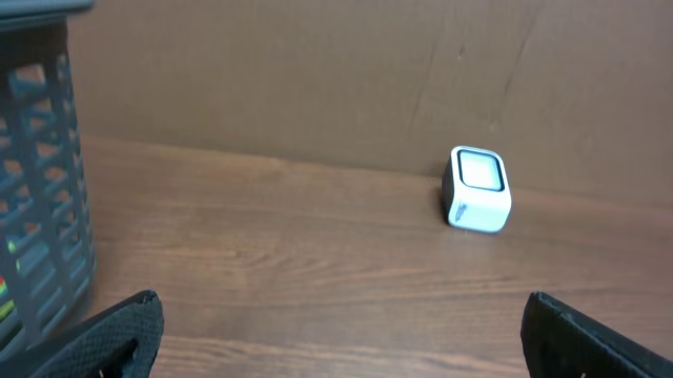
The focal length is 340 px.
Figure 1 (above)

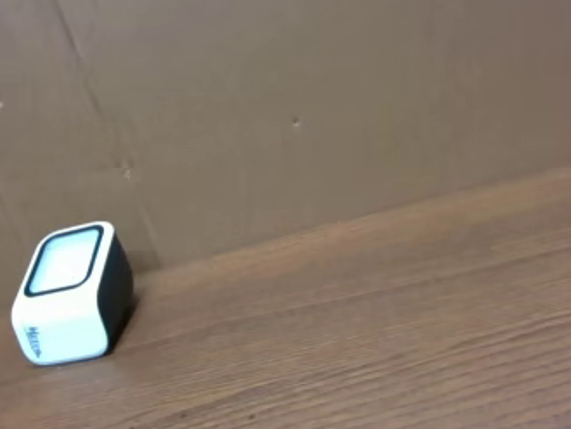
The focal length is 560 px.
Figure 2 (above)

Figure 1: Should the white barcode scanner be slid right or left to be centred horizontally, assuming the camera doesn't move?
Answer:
Left.
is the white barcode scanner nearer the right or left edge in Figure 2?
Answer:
Left.
